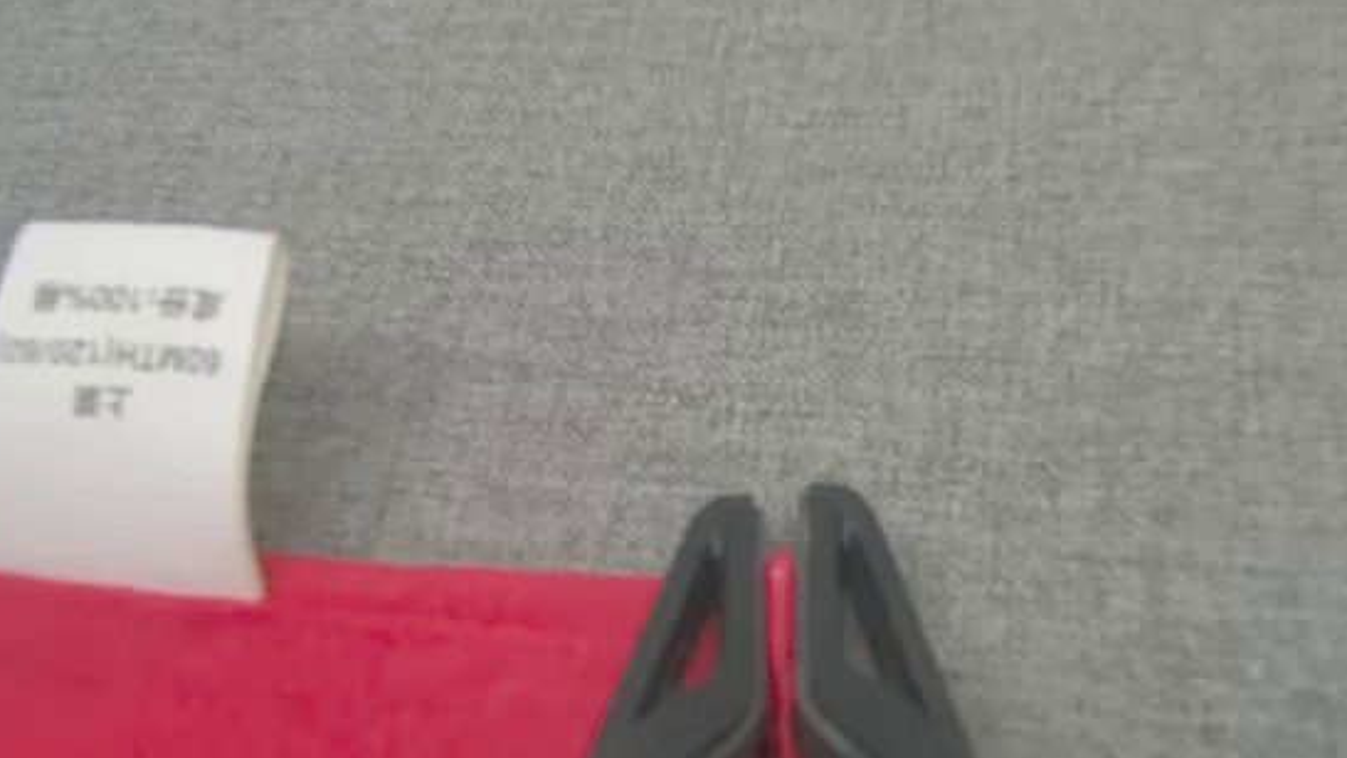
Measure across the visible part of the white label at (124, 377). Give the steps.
Actual size ≈ 3.1 cm
Endpoints: (110, 582), (136, 225)
Apparent size = √((136 − 110)² + (582 − 225)²) = 358 px
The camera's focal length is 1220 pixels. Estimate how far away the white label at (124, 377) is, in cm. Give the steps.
Distance = focal length × actual size / apparent size = 1220 × 3.1 / 358 = 10.6 cm
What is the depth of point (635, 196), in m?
0.131
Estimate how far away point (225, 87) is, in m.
0.154
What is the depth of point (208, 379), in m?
0.102
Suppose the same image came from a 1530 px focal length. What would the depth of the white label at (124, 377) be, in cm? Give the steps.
Distance = focal length × actual size / apparent size = 1530 × 3.1 / 358 = 13.2 cm
